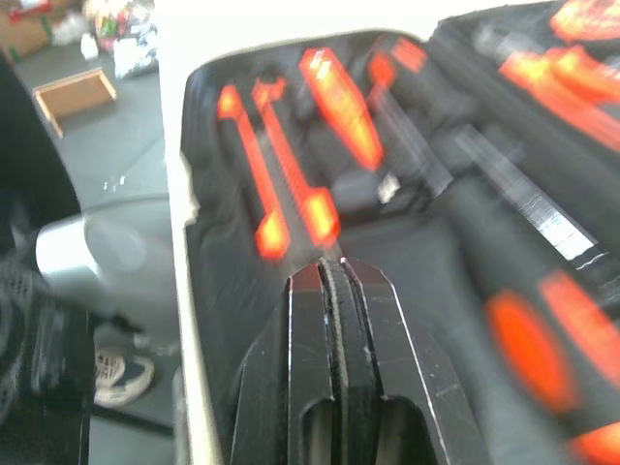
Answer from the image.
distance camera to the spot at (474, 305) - 12 cm
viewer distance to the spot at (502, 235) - 13 cm
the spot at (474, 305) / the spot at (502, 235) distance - 3 cm
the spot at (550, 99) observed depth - 18 cm
